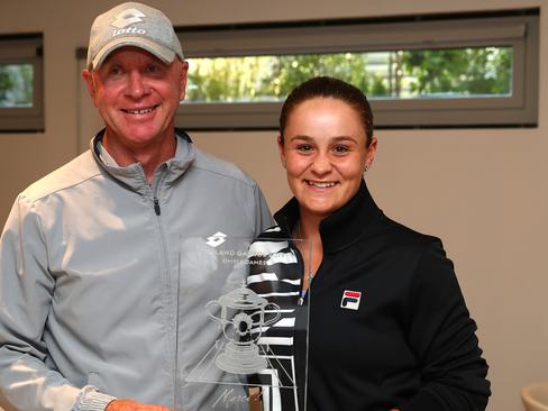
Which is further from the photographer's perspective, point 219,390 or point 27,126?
point 27,126

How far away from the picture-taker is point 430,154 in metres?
4.41

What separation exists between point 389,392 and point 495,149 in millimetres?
2785

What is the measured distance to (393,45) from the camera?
14.6 ft

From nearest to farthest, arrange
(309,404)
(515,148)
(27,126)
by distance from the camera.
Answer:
(309,404) → (515,148) → (27,126)

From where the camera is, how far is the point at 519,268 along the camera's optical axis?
4302 mm

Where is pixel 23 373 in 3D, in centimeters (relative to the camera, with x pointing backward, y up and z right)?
(-189, -37, -56)

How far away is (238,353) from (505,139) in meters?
2.87

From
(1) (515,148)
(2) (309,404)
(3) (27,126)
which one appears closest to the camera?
(2) (309,404)

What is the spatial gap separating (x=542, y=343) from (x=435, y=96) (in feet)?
4.43

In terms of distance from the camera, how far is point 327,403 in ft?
5.74

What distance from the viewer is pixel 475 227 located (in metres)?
4.36

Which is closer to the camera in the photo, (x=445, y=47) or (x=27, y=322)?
(x=27, y=322)

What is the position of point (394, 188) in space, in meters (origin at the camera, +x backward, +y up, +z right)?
(-4.44, 0.09, 0.62)

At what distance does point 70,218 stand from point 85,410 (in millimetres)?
444

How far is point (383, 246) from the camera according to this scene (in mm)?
1807

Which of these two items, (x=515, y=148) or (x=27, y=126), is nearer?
(x=515, y=148)

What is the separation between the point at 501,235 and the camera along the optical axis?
4.32 m

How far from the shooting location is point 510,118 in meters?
4.37

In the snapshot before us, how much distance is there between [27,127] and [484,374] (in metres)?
3.87

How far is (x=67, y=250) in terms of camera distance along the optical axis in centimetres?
195

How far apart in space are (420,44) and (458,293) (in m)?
2.86

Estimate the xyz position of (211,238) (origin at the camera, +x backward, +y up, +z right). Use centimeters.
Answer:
(-184, -7, -13)
